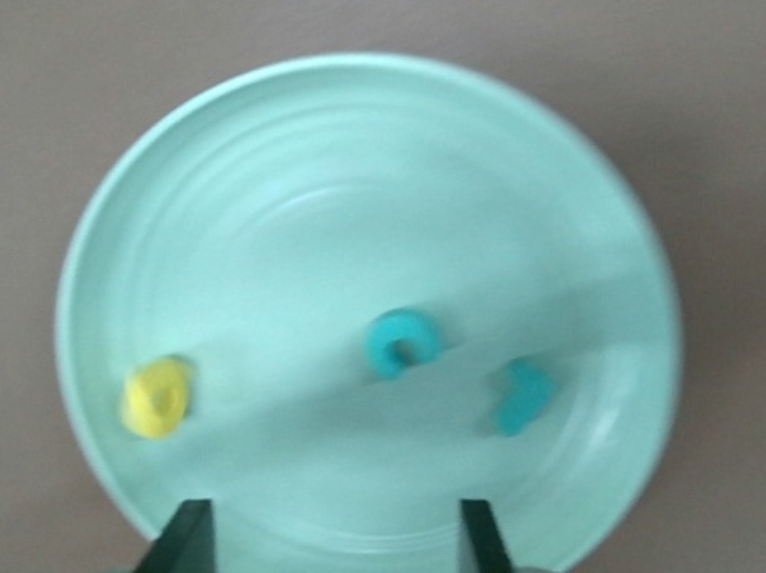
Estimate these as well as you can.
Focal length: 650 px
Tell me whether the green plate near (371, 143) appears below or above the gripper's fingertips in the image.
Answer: Above
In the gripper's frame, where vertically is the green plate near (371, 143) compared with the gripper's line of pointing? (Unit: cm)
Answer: Up 10.2 cm
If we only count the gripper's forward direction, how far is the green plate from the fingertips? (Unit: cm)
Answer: 4.6 cm
